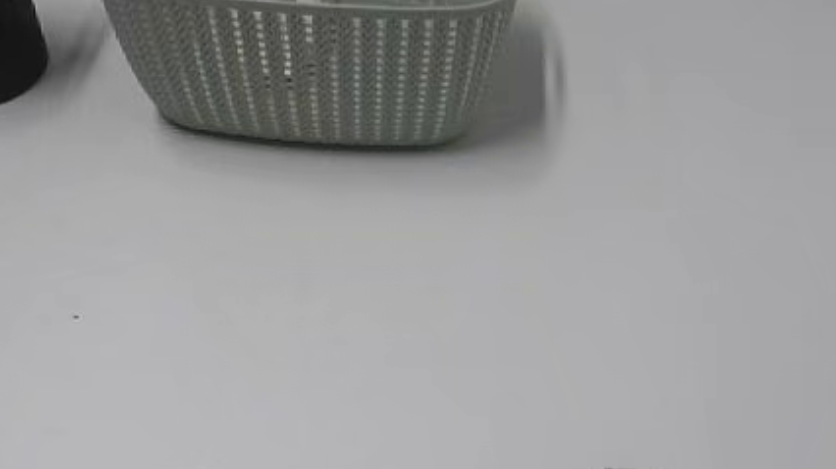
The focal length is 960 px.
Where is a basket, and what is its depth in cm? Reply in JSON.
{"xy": [385, 63], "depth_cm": 44.6}
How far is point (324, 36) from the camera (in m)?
0.43
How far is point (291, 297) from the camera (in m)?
0.43
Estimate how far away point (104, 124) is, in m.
0.51
